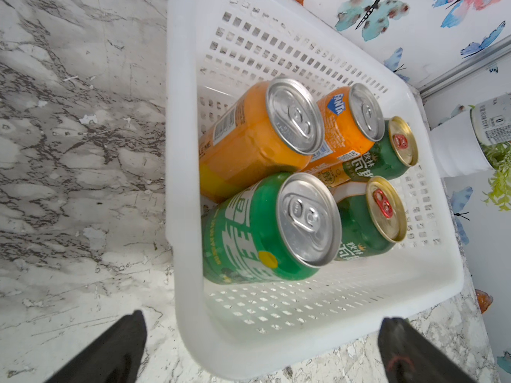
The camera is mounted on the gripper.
sideways and up-down fingertip shift to the Sprite can at (271,232): 0.005 m right, 0.005 m up.
the white basket at (244,36) approach depth from the jaw tips: 0.211 m.
claw tip to the orange can at (349,108) distance: 0.185 m.
fingers-to-white basket at (244,36) vertical offset, tool frame: 0.097 m up.
gripper advance needed to reach the Sprite can at (271,232): 0.048 m.
